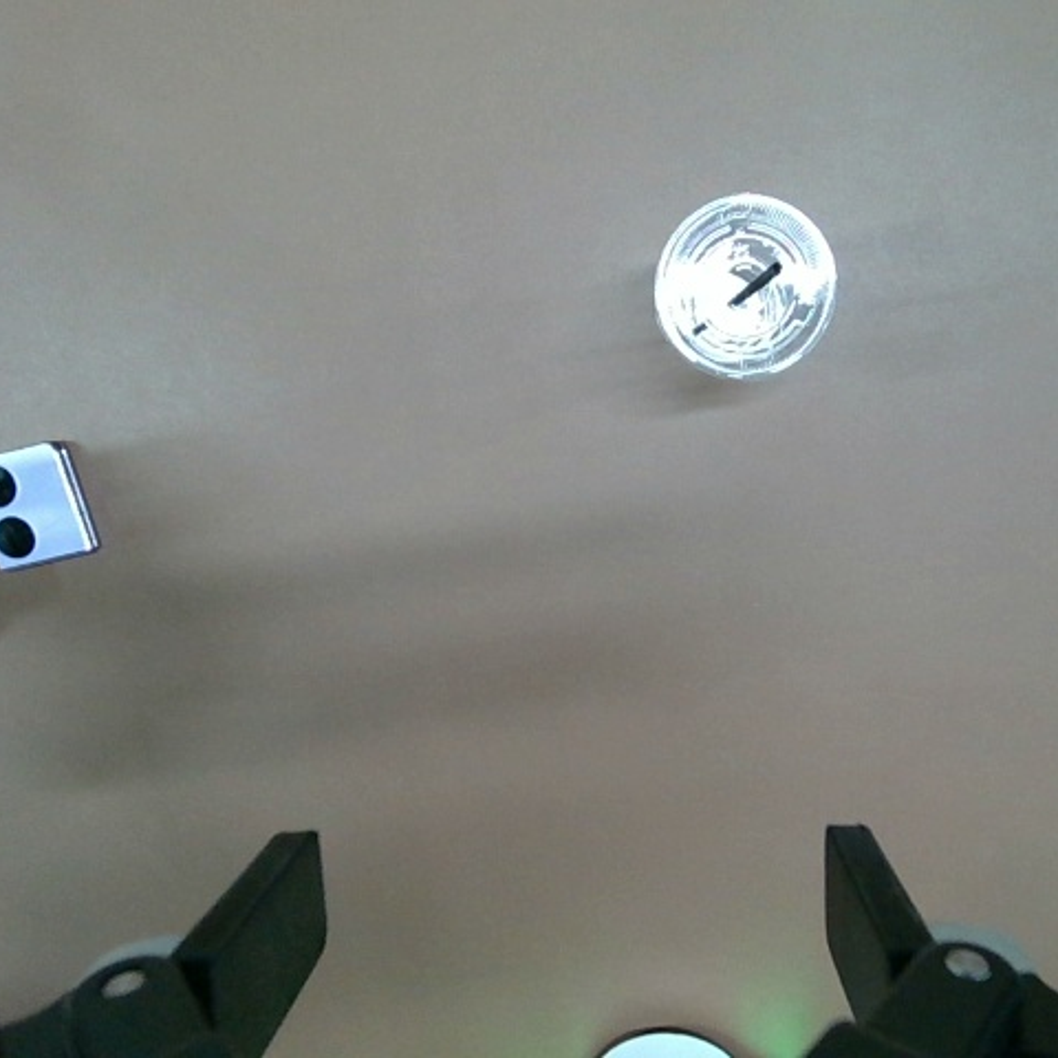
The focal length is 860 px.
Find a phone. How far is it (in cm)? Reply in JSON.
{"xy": [25, 490], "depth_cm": 62.5}
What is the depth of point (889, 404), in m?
0.605
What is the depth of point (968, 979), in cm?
10.1
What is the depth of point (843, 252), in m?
0.588
